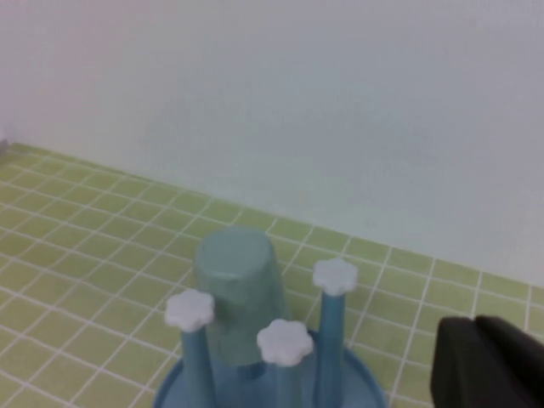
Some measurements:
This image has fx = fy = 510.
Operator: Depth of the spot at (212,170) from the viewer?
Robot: 661 mm
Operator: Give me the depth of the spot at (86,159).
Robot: 769 mm
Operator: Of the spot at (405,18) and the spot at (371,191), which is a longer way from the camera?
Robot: The spot at (371,191)
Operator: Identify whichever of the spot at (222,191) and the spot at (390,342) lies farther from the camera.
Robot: The spot at (222,191)
